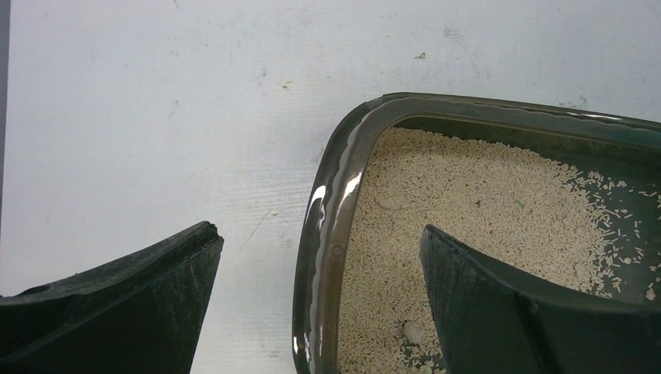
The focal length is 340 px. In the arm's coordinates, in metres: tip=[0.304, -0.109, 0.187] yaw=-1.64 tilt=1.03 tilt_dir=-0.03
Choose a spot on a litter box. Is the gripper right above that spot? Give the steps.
Litter box: pixel (606, 143)
Going straight down, the gripper lands at: (327, 232)
Gap right in the image: about 0.193 m
Gap up in the image: about 0.063 m
Image right, in the arm's axes = (cos(yaw), sin(yaw)) = (cos(-1.64), sin(-1.64)) = (-0.069, -0.998)
Image up, in the arm's axes = (-sin(yaw), cos(yaw)) = (0.998, -0.069)
Move = gap right * image right + gap up * image up = 0.193 * (-0.069, -0.998) + 0.063 * (0.998, -0.069) = (0.050, -0.197) m
Target = tip + move = (0.304, -0.109) + (0.050, -0.197) = (0.354, -0.306) m
Distance to move = sqrt(0.050^2 + (-0.197)^2) = 0.203 m
Lined up (within 0.02 m)? 0.203 >= 0.02, so no
